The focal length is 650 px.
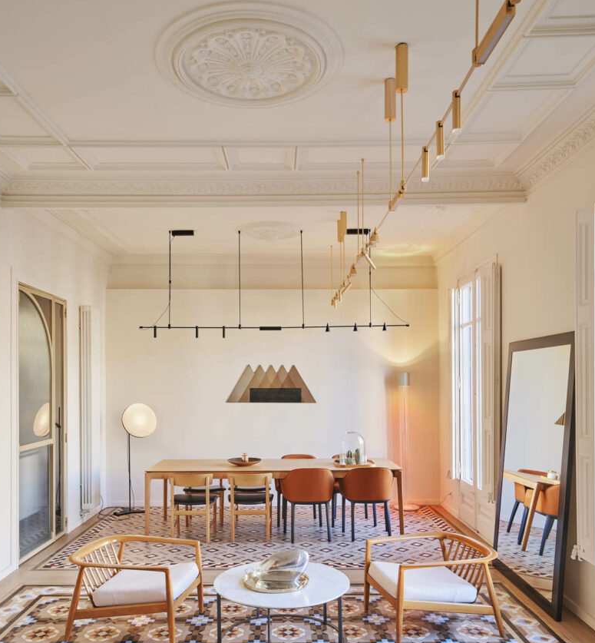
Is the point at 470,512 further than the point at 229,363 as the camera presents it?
No

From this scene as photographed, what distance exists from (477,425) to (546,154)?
11.3 feet

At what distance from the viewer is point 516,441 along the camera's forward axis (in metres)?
6.20

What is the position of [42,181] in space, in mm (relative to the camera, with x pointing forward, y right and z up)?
(5957, -2370, 1299)

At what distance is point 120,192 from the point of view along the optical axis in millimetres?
6045

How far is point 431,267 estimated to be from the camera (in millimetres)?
10201

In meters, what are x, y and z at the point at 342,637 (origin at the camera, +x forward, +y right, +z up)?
(4.39, 0.29, -2.10)

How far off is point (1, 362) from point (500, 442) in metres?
4.98

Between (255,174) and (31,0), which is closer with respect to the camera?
(31,0)

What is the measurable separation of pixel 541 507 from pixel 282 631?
2382 millimetres

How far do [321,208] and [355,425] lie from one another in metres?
3.96

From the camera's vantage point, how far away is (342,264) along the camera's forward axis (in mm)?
9286

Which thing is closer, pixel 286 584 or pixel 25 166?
pixel 286 584

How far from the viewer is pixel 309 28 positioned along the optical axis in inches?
133

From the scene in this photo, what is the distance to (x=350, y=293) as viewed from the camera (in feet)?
33.3

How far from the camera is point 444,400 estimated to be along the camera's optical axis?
9.60 m

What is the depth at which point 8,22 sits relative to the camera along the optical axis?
10.7 ft

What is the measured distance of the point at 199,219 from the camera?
25.5 feet

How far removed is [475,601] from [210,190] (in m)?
4.10

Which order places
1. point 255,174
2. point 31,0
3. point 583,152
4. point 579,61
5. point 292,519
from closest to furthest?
point 31,0
point 579,61
point 583,152
point 255,174
point 292,519

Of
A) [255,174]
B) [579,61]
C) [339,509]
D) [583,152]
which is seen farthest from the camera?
[339,509]

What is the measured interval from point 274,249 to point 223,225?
159 centimetres

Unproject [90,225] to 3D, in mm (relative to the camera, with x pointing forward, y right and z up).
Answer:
(7821, -2512, 1167)
